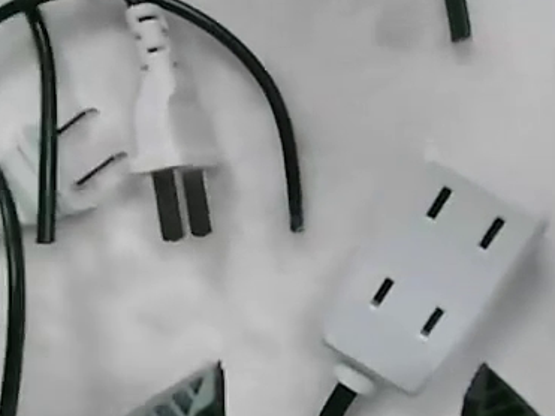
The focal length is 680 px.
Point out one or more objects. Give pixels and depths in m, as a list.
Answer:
- outlet socket (433, 285): 0.140 m
- loose plug (163, 127): 0.143 m

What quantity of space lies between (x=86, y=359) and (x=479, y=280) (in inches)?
3.77

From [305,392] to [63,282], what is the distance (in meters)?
0.065

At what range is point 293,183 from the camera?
14.8 centimetres

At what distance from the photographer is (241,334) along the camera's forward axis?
0.523 feet

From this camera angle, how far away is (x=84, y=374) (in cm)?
16.7

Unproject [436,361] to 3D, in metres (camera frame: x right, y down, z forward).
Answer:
(0.033, 0.032, 0.142)

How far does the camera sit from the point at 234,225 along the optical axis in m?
0.155

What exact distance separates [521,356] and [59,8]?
0.420 feet

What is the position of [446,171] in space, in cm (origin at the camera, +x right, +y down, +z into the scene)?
(3.4, -0.7, 13.9)

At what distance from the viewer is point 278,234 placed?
154mm

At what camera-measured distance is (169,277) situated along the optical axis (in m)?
0.160

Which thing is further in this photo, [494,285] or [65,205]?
[65,205]

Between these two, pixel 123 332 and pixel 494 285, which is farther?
pixel 123 332

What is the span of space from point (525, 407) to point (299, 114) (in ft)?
0.244

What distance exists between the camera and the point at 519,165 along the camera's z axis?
0.145 meters

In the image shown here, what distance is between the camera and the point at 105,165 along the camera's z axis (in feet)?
0.513
